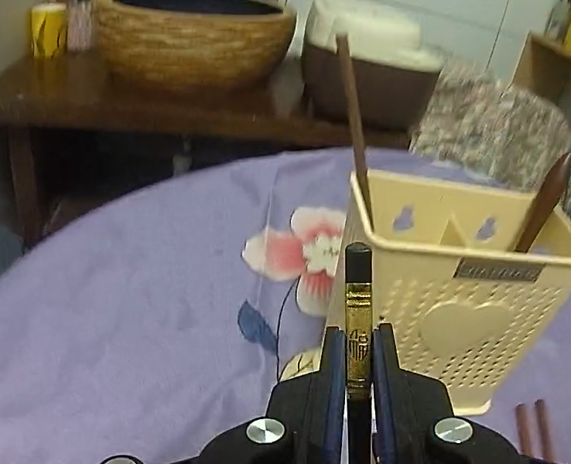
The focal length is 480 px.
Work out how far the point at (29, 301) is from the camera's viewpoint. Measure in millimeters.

In camera coordinates, the point at (29, 301) has a depth of 345 millimeters.

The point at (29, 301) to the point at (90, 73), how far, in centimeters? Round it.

The distance of the point at (29, 301) from the point at (90, 73) is about 62 centimeters.

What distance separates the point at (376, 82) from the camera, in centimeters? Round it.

The point at (376, 82) is at a depth of 70 centimeters.

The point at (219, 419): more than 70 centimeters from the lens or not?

No.

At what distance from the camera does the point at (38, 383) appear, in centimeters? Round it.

The depth of the point at (38, 383) is 29 centimeters.

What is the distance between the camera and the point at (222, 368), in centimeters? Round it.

The estimated depth of the point at (222, 368) from the camera is 33 centimeters.

